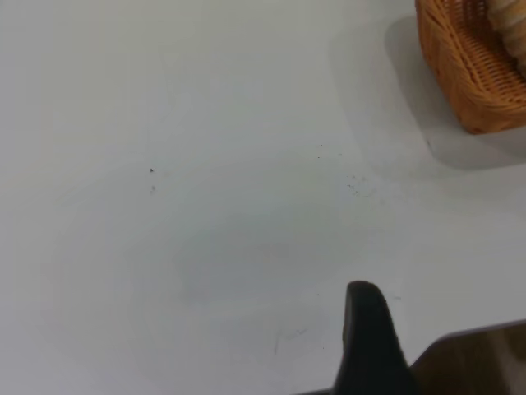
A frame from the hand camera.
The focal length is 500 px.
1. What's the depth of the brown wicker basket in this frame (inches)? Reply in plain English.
Looks like 16.7 in.
